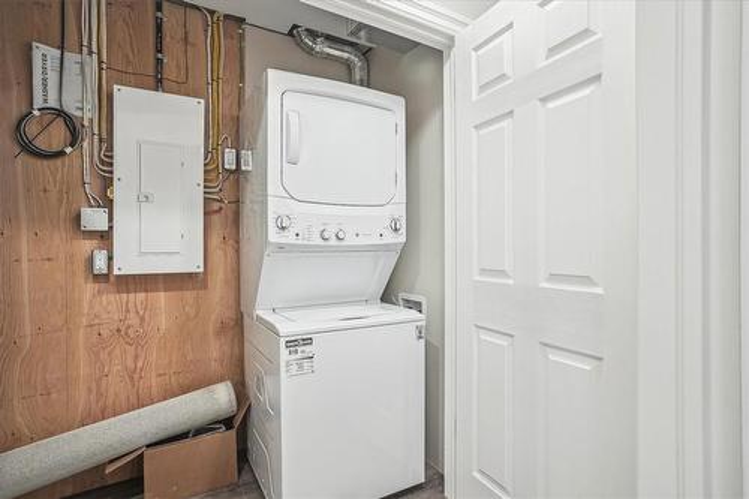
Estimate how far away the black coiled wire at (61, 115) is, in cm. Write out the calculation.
Edges: (14, 133), (82, 133)
True size ≈ 30.2 cm
Size in pixels = 82 - 14 = 68 px
Focal length ≈ 400 px
Distance = focal length · true size / size in pixels = 400 · 30.2 / 68 = 177.6 cm
